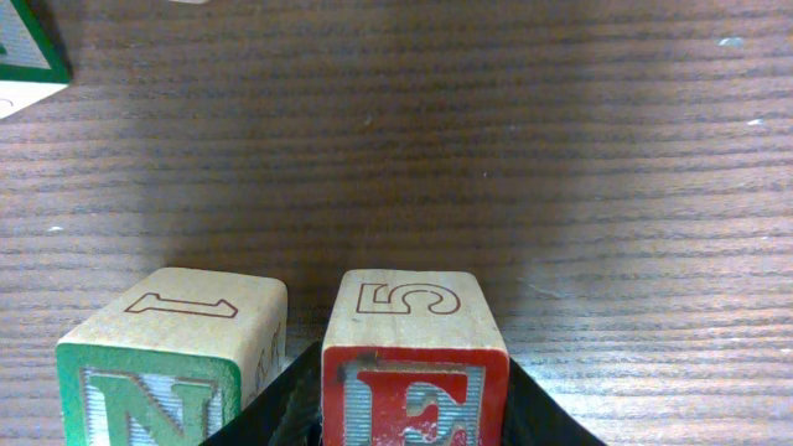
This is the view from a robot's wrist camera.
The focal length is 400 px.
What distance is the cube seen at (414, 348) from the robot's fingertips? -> 3.5 centimeters
